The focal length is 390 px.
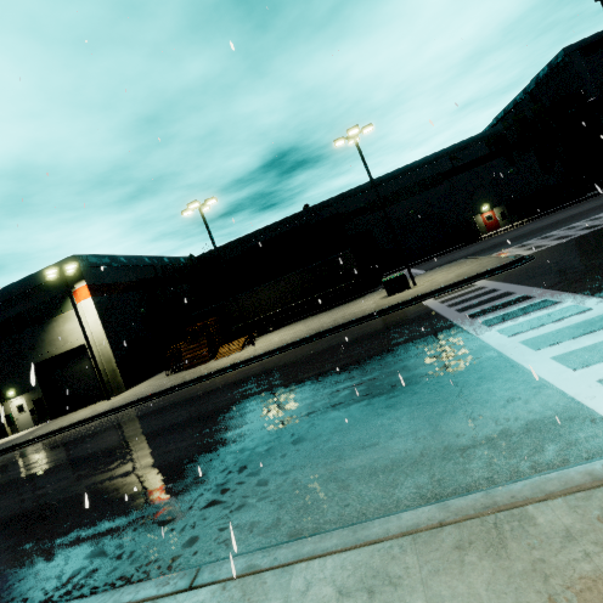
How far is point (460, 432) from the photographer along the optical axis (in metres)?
6.09

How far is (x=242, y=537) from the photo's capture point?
554 cm

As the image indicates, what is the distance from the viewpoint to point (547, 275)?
1403 centimetres

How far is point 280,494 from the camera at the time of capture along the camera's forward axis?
630cm

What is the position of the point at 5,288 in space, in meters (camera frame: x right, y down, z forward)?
(-23.11, -1.01, 29.15)

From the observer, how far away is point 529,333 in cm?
905

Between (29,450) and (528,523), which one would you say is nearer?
(528,523)

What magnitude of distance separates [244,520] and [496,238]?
37491 mm

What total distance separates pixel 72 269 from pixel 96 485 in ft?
70.8

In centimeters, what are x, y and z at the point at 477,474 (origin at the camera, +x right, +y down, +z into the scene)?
(211, 207, 499)

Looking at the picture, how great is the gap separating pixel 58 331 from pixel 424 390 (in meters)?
29.8

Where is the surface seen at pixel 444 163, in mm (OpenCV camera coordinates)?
(16310, -15934, 44507)

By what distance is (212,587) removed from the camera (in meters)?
4.36

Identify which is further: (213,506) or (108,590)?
(213,506)

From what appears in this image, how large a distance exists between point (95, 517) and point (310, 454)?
4.84 meters

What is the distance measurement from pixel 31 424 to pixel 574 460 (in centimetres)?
3632

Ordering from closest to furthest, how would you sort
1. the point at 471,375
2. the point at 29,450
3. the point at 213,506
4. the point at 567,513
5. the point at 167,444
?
1. the point at 567,513
2. the point at 213,506
3. the point at 471,375
4. the point at 167,444
5. the point at 29,450

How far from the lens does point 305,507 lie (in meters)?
5.68

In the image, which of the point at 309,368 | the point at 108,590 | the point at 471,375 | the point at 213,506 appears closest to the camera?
the point at 108,590

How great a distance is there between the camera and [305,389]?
11.6m

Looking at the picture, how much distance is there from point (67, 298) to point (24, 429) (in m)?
11.2

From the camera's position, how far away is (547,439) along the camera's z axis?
5147 mm

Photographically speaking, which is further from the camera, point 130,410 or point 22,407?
point 22,407
